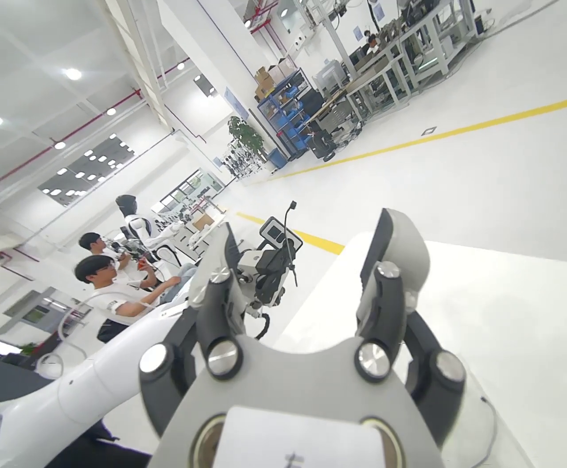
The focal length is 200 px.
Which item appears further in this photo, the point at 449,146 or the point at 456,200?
the point at 449,146

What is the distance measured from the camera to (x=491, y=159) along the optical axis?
135.9 cm

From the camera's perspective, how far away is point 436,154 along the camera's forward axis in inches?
69.96

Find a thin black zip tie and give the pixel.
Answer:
(286, 220)

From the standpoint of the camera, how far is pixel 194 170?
617.2 cm

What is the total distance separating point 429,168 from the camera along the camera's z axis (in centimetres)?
170.2

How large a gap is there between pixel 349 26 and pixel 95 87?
5899 mm

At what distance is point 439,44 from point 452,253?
3642 millimetres

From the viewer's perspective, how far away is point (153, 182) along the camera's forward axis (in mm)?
5697

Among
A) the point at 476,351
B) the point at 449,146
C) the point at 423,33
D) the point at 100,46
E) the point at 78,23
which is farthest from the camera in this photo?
the point at 100,46

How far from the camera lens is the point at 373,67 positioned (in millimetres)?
3146

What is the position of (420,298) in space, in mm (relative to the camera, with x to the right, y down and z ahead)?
(221, 146, 364)

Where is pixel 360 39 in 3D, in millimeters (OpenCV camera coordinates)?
(1131, -3392, 3738)

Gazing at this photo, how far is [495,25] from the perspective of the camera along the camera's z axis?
9.625ft

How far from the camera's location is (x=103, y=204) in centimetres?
523.1

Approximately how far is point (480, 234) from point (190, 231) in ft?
10.324

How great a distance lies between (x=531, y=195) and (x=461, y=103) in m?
1.601

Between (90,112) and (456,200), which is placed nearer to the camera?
(456,200)
